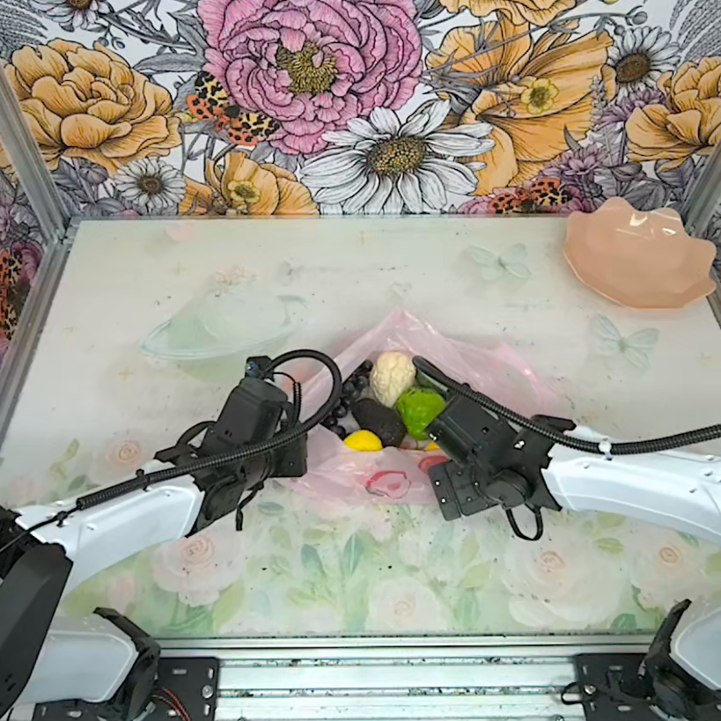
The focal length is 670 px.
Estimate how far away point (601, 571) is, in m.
0.846
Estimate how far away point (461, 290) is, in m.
1.151
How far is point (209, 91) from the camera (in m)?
1.074
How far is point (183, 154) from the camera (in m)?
1.174
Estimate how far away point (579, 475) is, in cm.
58.3
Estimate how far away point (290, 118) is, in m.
1.114
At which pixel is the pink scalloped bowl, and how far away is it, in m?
(638, 259), 1.138 m
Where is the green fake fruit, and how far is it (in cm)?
(415, 406), 91.6 cm
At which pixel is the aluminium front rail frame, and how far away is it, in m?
(273, 692), 0.769 m
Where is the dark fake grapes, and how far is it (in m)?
(343, 399), 0.957 m
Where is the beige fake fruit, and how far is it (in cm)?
(387, 377), 95.9 cm
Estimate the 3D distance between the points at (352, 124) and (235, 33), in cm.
23.7
